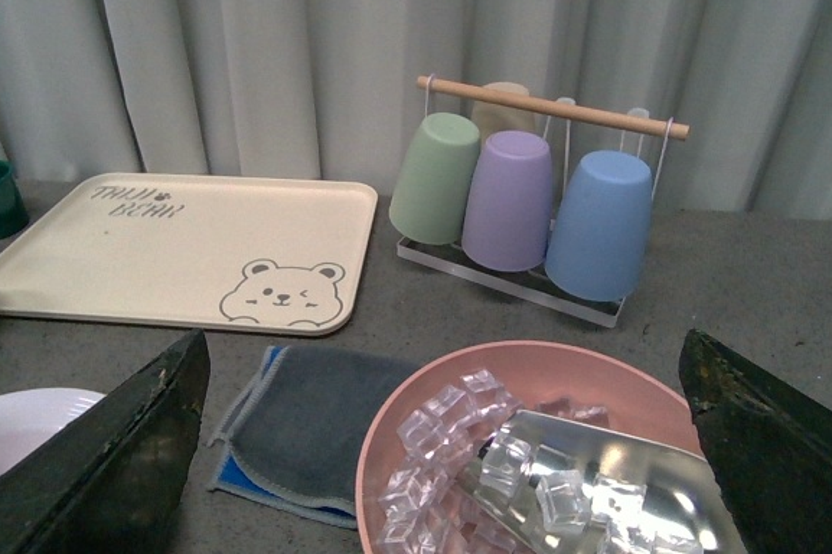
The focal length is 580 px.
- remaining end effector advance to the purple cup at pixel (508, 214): 34 centimetres
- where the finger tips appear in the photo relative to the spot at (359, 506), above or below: above
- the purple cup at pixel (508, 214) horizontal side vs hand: right
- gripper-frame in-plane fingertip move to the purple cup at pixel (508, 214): right by 9 centimetres, down by 17 centimetres
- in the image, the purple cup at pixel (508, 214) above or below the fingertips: above
